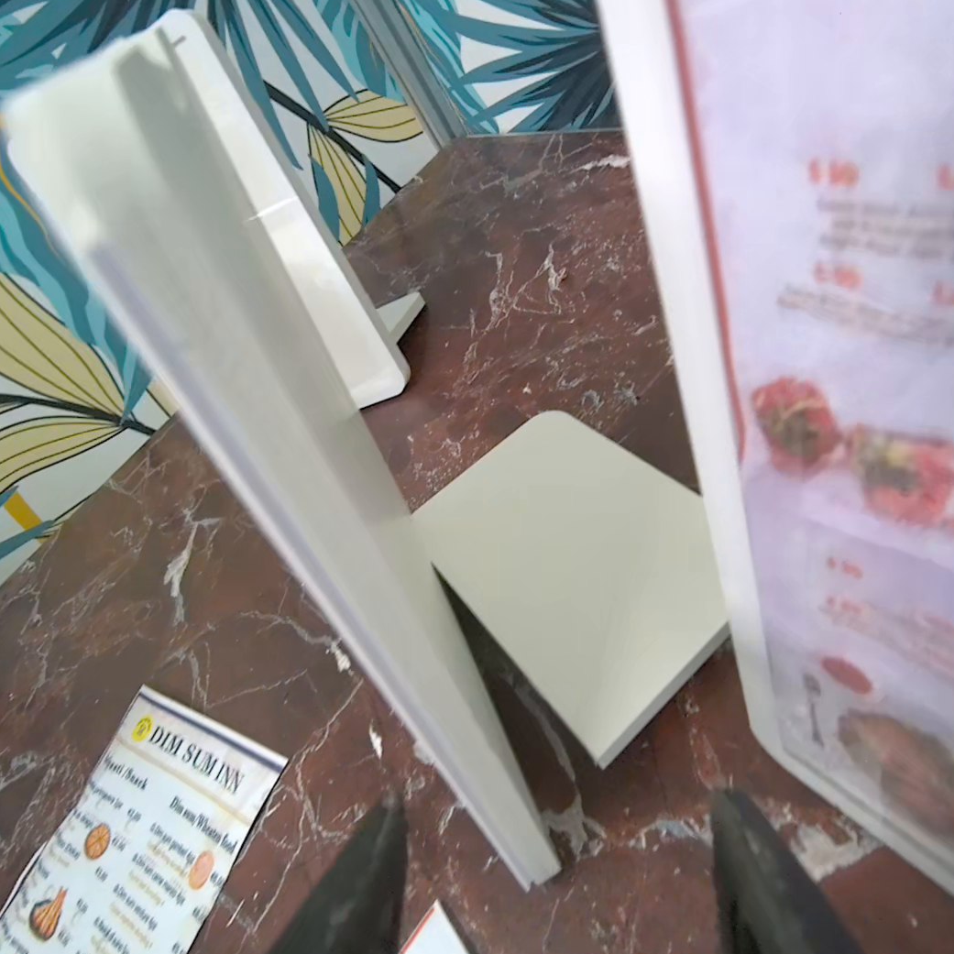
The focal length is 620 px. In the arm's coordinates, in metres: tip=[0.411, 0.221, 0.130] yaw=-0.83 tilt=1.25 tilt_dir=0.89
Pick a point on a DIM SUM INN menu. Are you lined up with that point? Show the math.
DIM SUM INN menu: pixel (85, 948)
Where the gripper would land if lowered vertically: (728, 947)
Error right in the image: about -0.287 m
Error up in the image: about 0.013 m
Image right, in the arm's axes = (cos(yaw), sin(yaw)) = (cos(-0.83), sin(-0.83)) = (0.675, -0.738)
Image up, in the arm's axes = (-sin(yaw), cos(yaw)) = (0.738, 0.675)
Move = error right * image right + error up * image up = -0.287 * (0.675, -0.738) + 0.013 * (0.738, 0.675) = (-0.184, 0.221) m
Target = tip + move = (0.411, 0.221) + (-0.184, 0.221) = (0.227, 0.442) m
Distance to move = sqrt((-0.184)^2 + 0.221^2) = 0.288 m
Lined up (within 0.02 m)? 0.288 >= 0.02, so no
